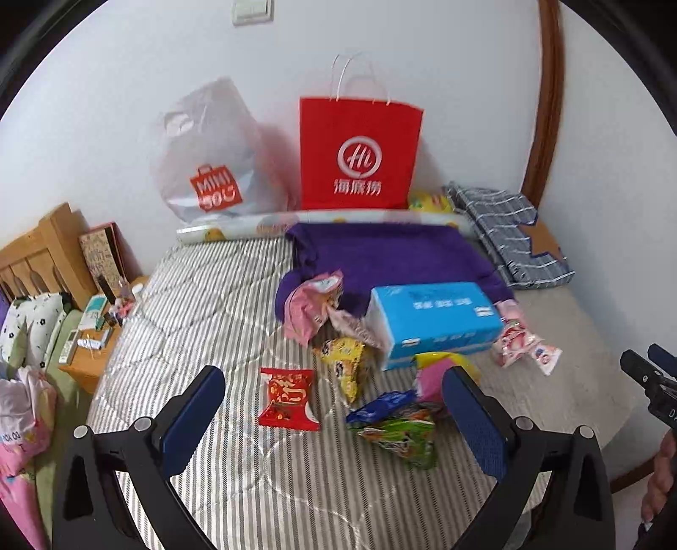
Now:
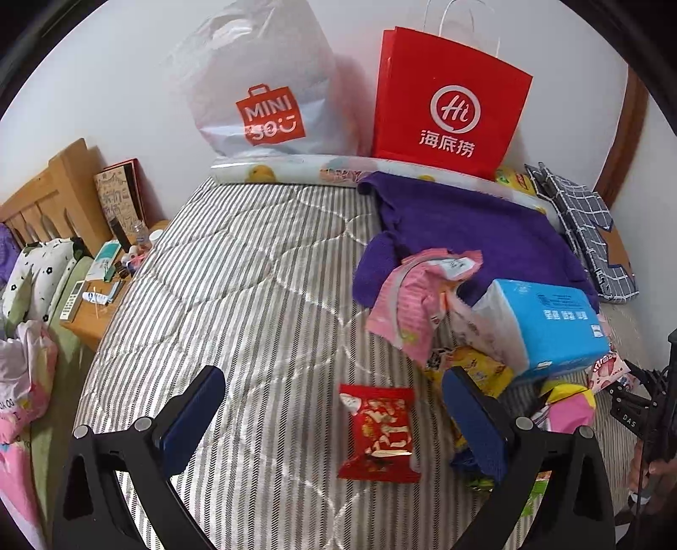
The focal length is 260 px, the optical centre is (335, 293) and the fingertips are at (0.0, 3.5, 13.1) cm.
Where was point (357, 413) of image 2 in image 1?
[269, 382]
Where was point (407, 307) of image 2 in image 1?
[294, 314]
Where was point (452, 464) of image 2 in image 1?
[347, 419]
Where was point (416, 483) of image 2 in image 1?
[319, 432]
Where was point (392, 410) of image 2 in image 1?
[292, 379]
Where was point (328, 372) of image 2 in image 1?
[257, 364]
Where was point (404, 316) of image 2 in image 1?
[294, 320]
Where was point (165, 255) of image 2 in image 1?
[149, 301]
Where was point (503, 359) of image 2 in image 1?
[380, 343]
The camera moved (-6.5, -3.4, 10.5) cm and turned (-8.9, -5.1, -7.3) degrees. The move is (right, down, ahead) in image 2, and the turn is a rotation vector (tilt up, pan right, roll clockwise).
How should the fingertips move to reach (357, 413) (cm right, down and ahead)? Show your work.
Match in image 1: (269, 382)
Lens distortion: small
With the camera's turn undone = (269, 382) rotated by (8.9, 5.1, 7.3) degrees = (287, 331)
Disparity in y = 331 - 413 = -82 px
Pixels from centre = 331 - 293 = 38 px
Depth = (focal length * move down - pixels from centre * move ahead) / disparity = (260 * (-3.4) - 38 * 10.5) / (-82) = (-884 - 399) / (-82) = -1283 / (-82) = 15.6 cm
Right of the camera ≈ 1.5 cm
Down from the camera ≈ 7.8 cm
Offset = (right, down, depth) - fingertips = (1.5, 7.8, 15.6) - (0.0, 3.5, 13.1) = (1.5, 4.3, 2.5) cm
Between the fingers? no
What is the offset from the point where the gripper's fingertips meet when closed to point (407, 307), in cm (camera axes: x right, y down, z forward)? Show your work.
Match in image 1: (294, 314)
Lens distortion: small
With the camera's turn undone = (294, 314) rotated by (8.9, 5.1, 7.3) degrees = (318, 270)
Disparity in x = 318 - 407 = -89 px
Pixels from centre = 318 - 335 = -17 px
Depth = (focal length * move right - pixels from centre * move ahead) / disparity = (260 * (-6.5) - (-17) * 10.5) / (-89) = (-1690 - (-178.5)) / (-89) = -1511.5 / (-89) = 17.0 cm
Right of the camera ≈ 4.9 cm
Down from the camera ≈ 0.9 cm
Offset = (right, down, depth) - fingertips = (4.9, 0.9, 17.0) - (0.0, 3.5, 13.1) = (4.9, -2.6, 3.9) cm
Between the fingers? no
